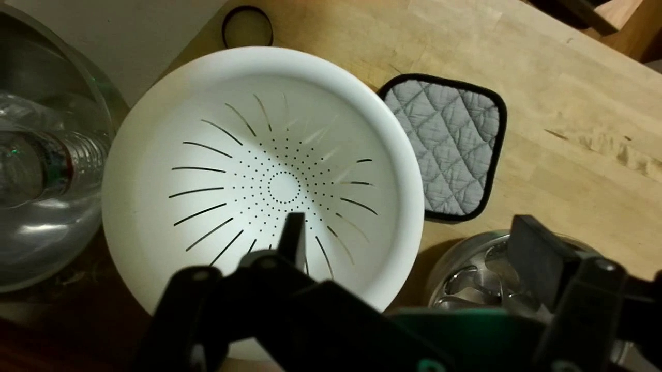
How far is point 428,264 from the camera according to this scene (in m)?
0.49

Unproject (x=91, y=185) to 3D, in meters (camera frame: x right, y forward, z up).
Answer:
(-0.243, 0.381, 0.001)

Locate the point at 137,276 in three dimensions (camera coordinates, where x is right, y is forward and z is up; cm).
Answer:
(-16.4, 31.8, -7.5)

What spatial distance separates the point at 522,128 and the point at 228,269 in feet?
1.26

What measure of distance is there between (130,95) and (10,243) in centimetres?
19.8

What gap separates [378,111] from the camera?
0.994 ft

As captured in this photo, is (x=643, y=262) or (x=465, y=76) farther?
(x=643, y=262)

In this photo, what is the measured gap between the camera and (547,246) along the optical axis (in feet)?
0.43

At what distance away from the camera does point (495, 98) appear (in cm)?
43.3

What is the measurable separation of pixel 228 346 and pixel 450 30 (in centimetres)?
43.8

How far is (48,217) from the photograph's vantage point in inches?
16.00

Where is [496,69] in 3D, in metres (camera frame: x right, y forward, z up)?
(0.195, 0.454, 0.141)

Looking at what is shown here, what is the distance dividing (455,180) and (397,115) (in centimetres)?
10.5

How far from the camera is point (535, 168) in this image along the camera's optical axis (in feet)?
1.55

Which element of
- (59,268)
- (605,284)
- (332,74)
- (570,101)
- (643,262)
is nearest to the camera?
(605,284)

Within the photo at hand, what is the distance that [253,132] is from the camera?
43.1cm

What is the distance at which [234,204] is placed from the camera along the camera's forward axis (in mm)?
451

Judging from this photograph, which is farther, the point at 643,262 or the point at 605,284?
the point at 643,262

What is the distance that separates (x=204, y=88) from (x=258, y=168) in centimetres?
15.8

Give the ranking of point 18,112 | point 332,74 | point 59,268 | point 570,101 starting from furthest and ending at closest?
point 570,101
point 18,112
point 59,268
point 332,74

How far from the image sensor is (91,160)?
0.38 metres

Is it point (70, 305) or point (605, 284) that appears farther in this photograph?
point (70, 305)

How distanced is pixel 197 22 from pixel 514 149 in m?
0.41
